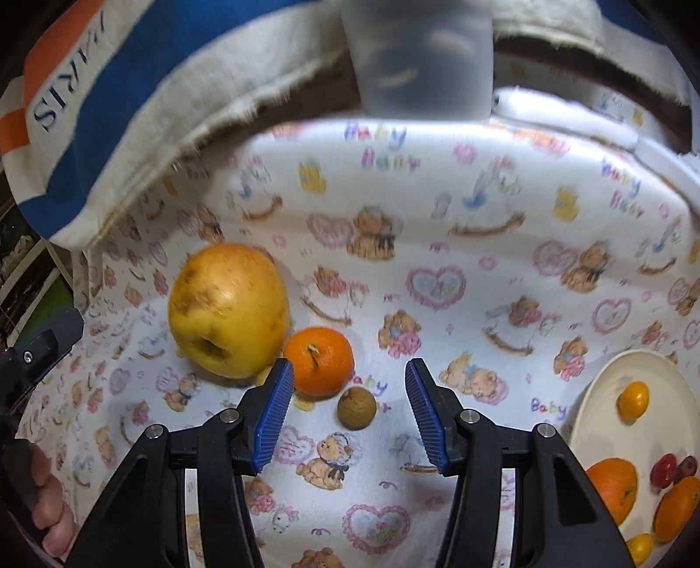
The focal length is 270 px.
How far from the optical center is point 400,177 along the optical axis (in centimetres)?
11.7

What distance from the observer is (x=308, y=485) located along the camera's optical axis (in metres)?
0.13

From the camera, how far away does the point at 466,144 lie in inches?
3.86

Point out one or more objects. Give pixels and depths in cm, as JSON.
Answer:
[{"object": "brown fruit", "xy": [357, 407], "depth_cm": 14.2}]

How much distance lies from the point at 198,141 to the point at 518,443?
19.9cm

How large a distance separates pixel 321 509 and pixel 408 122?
208 millimetres

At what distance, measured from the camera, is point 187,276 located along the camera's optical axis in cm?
14.1

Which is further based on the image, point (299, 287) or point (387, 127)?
point (299, 287)

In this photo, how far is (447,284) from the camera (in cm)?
15.2

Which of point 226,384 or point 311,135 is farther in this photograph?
point 226,384

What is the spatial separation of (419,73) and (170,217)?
0.22 meters

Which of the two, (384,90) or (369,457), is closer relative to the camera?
(384,90)

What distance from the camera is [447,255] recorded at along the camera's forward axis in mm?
141

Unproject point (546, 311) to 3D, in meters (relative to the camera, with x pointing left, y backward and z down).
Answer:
(-0.124, -0.136, 0.011)

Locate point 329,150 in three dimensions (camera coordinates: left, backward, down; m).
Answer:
(0.010, -0.120, -0.071)

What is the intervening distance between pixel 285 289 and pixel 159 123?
0.14 metres

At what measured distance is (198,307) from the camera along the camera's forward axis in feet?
0.44

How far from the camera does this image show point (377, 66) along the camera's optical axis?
0.10 metres
